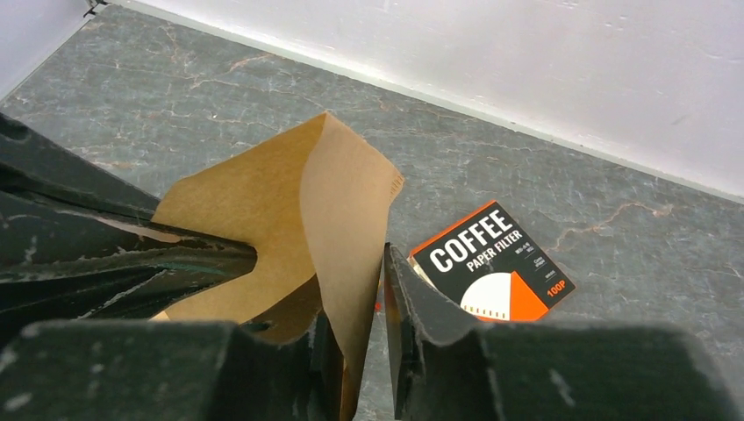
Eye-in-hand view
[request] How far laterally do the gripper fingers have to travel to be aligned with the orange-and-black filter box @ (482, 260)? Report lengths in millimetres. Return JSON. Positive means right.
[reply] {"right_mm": 126}
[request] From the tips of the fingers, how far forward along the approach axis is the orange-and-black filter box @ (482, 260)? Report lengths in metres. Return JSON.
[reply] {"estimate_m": 0.143}
